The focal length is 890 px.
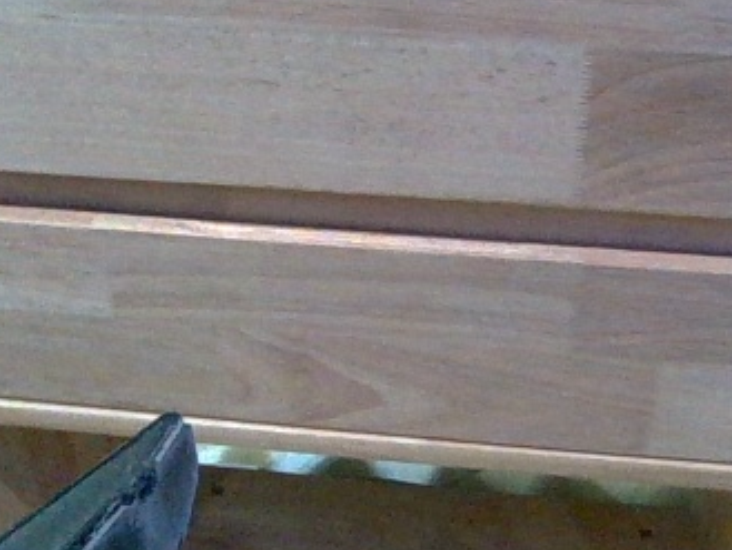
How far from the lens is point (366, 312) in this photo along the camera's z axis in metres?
0.479

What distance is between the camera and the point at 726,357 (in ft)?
1.470

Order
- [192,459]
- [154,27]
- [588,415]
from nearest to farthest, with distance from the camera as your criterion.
[192,459]
[154,27]
[588,415]

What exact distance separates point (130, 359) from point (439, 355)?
0.600ft

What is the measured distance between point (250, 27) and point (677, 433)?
0.311 metres

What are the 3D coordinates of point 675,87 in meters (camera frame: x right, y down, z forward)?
(0.135, -0.082, 0.376)

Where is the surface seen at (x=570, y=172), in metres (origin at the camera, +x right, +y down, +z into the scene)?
(0.096, -0.048, 0.409)

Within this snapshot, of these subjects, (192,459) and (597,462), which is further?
(597,462)

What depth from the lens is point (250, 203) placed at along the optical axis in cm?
46.6

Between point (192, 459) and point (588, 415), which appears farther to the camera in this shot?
point (588, 415)

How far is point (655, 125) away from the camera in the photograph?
38.7 centimetres

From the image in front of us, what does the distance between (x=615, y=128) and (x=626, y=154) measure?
1.4 centimetres

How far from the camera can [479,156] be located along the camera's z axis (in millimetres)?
414

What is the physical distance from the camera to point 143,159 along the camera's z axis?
456mm

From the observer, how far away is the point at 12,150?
470 millimetres

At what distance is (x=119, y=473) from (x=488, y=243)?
14.59 inches

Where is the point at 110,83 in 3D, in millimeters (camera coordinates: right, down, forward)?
(-120, -91, 434)

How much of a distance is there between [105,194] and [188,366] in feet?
0.360

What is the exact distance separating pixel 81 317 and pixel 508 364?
0.243 metres

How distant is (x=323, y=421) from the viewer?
0.530m

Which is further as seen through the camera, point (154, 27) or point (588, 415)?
point (588, 415)

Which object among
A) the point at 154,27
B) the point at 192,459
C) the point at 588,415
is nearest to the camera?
the point at 192,459

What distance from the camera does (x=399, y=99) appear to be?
40.7 centimetres
